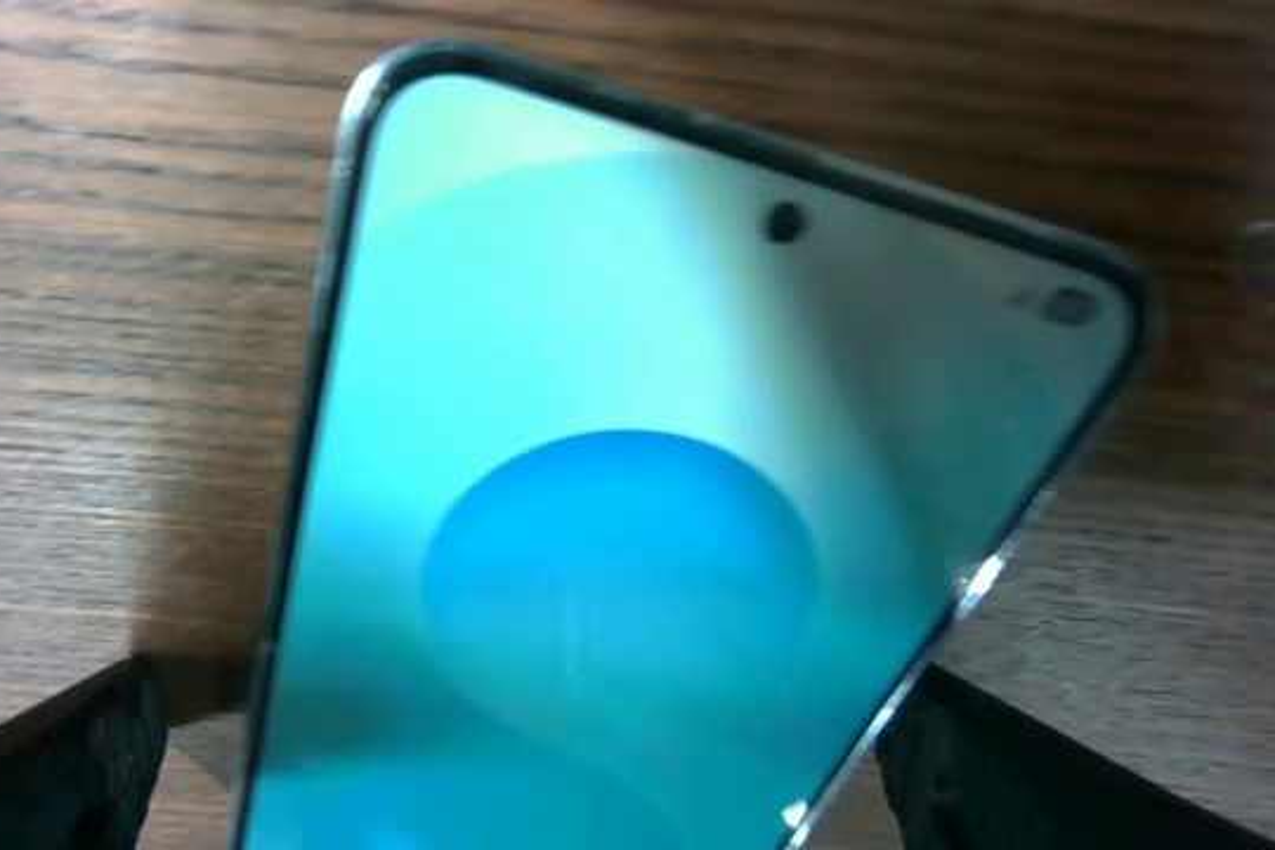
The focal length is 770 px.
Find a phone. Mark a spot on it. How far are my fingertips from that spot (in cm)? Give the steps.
Where the fingertips would meet: at (522, 698), depth ≈ 9.5 cm
Phone: at (721, 374), depth ≈ 7.3 cm
Forward = object depth - fingertip depth = 7.3 - 9.5 = -2.2 cm
Right of the fingertips ≈ 1.9 cm
Down from the fingertips ≈ -3.9 cm
Straight-line distance = √(forward² + right² + down²) = √((-2.2)² + 1.9² + (-3.9)²) = 4.9 cm
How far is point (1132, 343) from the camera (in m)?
0.075
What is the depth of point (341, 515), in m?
0.081
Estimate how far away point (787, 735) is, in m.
0.090
